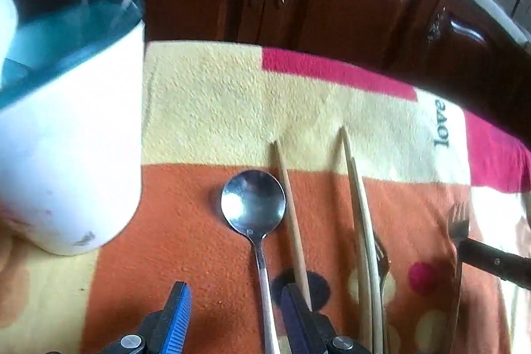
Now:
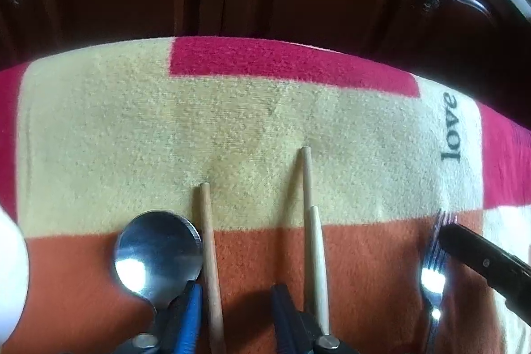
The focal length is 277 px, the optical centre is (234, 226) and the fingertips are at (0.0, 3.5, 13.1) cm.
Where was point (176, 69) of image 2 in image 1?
[266, 66]
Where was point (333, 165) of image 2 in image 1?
[361, 140]
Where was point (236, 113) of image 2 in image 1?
[303, 99]
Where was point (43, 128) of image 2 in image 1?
[164, 88]
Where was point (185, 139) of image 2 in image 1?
[270, 111]
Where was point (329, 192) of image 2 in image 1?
[359, 156]
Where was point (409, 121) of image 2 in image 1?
[410, 117]
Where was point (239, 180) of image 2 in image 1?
[304, 141]
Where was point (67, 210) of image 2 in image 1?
[181, 147]
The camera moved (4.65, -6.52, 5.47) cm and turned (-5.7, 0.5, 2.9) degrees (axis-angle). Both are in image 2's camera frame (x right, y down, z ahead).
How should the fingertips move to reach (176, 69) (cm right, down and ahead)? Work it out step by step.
Match in image 1: (266, 66)
Lens distortion: too large to triangulate
Depth ≈ 12.5 cm
Right of the camera ≈ -3.0 cm
Down from the camera ≈ -8.1 cm
From the fingertips = (right, down, depth) - fingertips = (-3.0, -8.1, 12.5) - (0.0, 3.5, 13.1) = (-3.0, -11.6, -0.6) cm
Would closing now pinch that exact spot? no
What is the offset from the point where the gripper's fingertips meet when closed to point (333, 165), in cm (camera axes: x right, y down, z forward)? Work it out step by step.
Match in image 1: (361, 140)
Lens distortion: too large to triangulate
Depth ≈ 15.0 cm
Right of the camera ≈ 5.7 cm
Down from the camera ≈ -3.5 cm
From the fingertips = (right, down, depth) - fingertips = (5.7, -3.5, 15.0) - (0.0, 3.5, 13.1) = (5.7, -7.0, 1.9) cm
Would closing now pinch that exact spot? no
